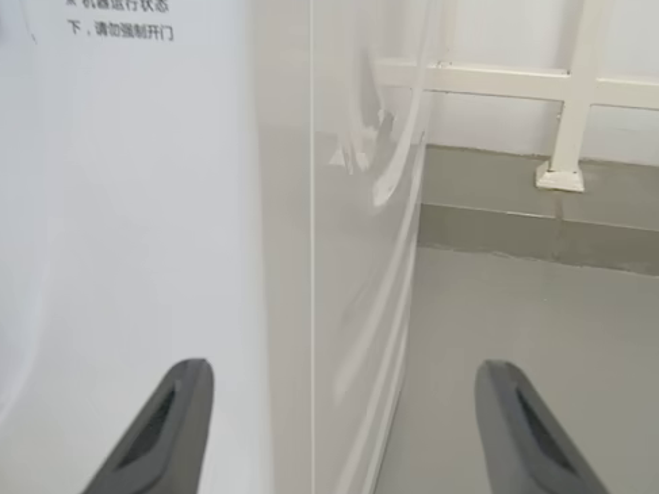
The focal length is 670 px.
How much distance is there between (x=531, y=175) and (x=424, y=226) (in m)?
0.23

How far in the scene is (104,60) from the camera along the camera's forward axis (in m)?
0.18

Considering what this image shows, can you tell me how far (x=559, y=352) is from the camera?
835 millimetres

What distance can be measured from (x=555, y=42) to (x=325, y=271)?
3.229ft

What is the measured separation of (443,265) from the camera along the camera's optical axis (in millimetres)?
1026

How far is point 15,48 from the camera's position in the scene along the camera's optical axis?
204mm

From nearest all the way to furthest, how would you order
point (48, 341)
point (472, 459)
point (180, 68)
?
point (180, 68), point (48, 341), point (472, 459)

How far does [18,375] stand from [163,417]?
18.9 cm

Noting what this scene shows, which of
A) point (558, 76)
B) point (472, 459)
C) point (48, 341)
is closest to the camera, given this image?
point (48, 341)

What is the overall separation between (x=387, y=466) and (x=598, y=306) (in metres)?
0.45

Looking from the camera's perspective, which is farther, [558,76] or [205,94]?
[558,76]

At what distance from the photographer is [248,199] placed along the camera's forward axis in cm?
18.8

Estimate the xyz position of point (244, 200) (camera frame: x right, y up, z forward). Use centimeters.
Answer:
(-2.4, 1.2, 18.8)

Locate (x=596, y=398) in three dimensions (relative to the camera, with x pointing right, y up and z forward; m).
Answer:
(0.306, -0.175, 0.753)

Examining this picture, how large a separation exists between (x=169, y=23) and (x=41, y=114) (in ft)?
0.22

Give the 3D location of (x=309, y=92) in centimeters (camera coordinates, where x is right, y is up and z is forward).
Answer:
(-0.7, 4.8, 21.7)

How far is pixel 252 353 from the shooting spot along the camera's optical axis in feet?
0.70

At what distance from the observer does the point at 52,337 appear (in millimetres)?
233

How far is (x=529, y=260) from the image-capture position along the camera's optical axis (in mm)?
1046

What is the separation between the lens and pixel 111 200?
0.652 feet

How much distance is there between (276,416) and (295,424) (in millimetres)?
26

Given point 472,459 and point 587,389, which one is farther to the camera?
point 587,389
